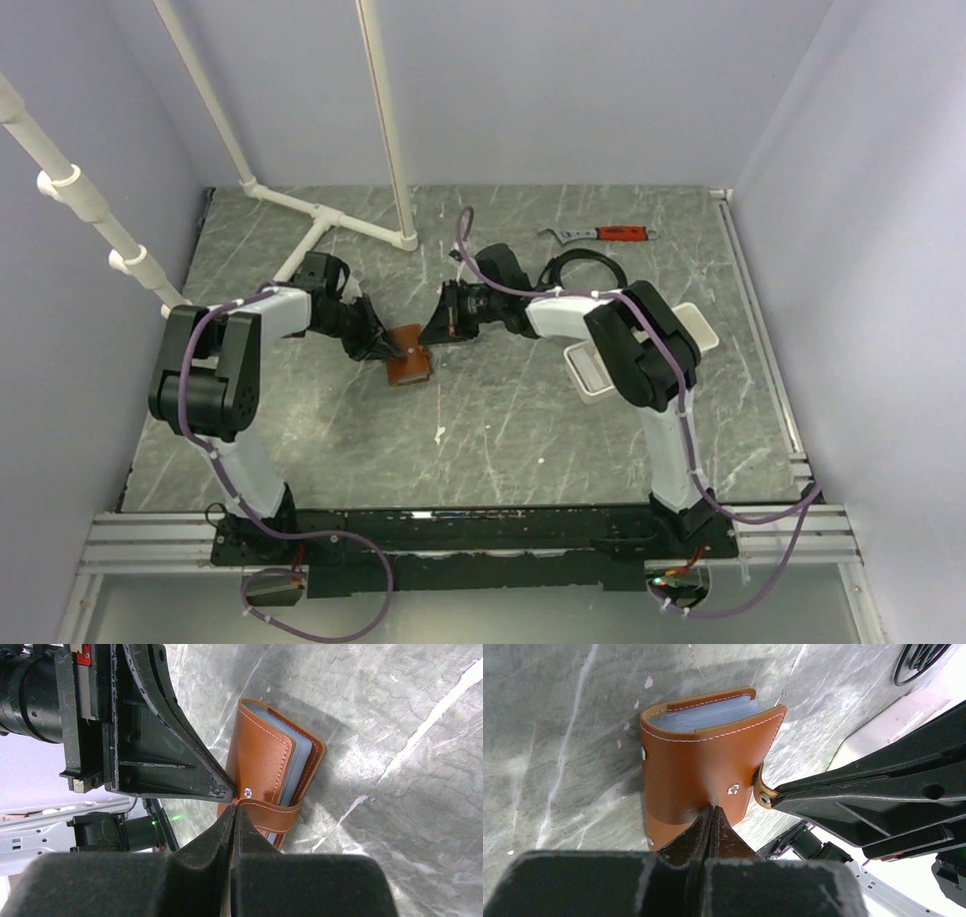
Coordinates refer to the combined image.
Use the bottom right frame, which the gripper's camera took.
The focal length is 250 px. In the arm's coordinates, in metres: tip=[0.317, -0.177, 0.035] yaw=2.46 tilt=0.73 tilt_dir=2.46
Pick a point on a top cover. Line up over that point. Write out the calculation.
Top cover: pixel (694, 763)
Spot straight below the gripper: (686, 783)
Error right in the picture ≈ -0.010 m, ignoring height (the point only appears right of the landing spot because of the viewpoint)
Error up in the picture ≈ 0.049 m
Picture right, in the arm's axes = (cos(yaw), sin(yaw)) = (cos(2.46), sin(2.46)) = (-0.777, 0.630)
Picture up, in the arm's axes = (-sin(yaw), cos(yaw)) = (-0.630, -0.777)
Move = error right × picture right + error up × picture up = -0.010 × (-0.777, 0.630) + 0.049 × (-0.630, -0.777) = (-0.023, -0.044) m
New position = tip + move = (0.317, -0.177) + (-0.023, -0.044) = (0.294, -0.221) m
Distance to move = √((-0.023)² + (-0.044)²) = 0.050 m
Lined up before moving (within 0.02 m)? 0.050 ≥ 0.02, so no
